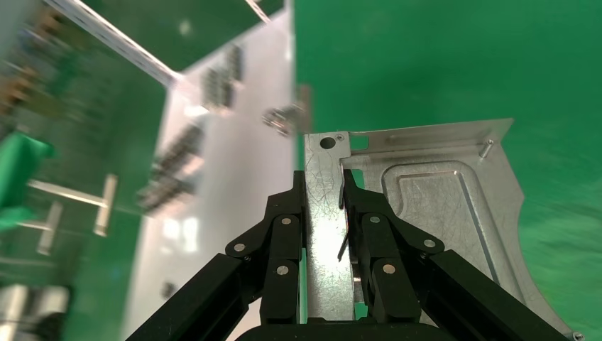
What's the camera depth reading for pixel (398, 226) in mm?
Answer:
approximately 115 millimeters
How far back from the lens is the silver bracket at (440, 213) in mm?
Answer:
approximately 173 millimeters
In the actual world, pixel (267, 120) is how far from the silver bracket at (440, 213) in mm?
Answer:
approximately 281 millimeters
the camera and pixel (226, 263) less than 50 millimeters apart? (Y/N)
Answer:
N
